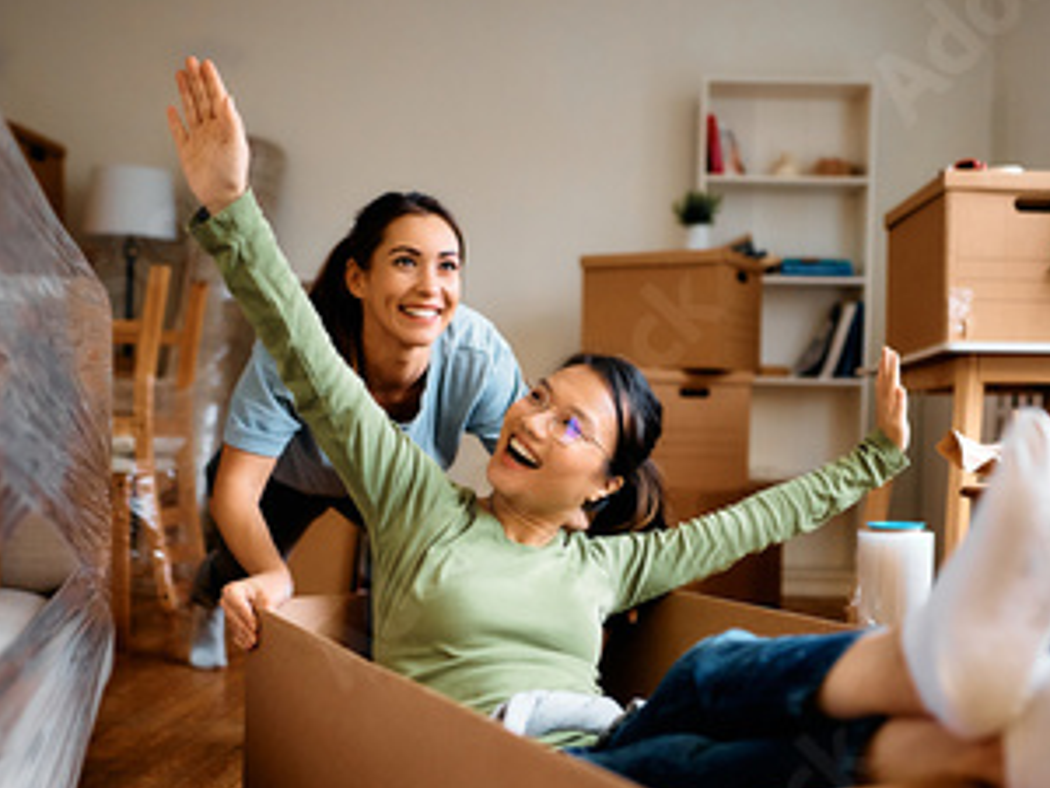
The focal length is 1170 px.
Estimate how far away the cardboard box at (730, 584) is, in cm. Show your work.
Edges: (748, 482), (748, 603)
Real size ≈ 29.4 cm
Size in the image = 603 - 482 = 121 px
Distance = focal length * real size / size in the image = 1170 * 29.4 / 121 = 284.3 cm
